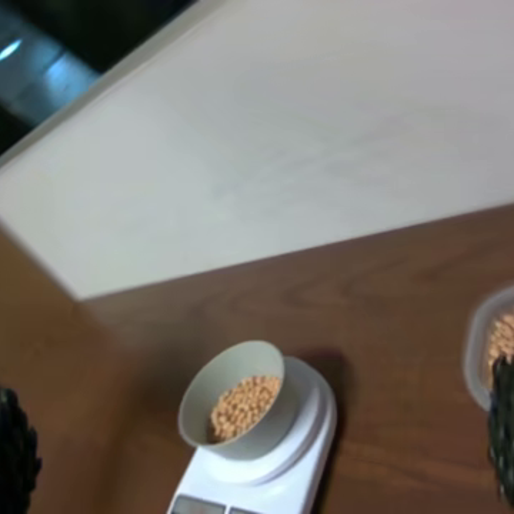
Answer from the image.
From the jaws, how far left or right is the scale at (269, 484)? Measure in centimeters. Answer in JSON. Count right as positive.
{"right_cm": 2.1}
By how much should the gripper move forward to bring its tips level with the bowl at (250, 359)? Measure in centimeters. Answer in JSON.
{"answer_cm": 33.2}
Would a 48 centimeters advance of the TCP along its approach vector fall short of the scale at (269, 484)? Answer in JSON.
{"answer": false}
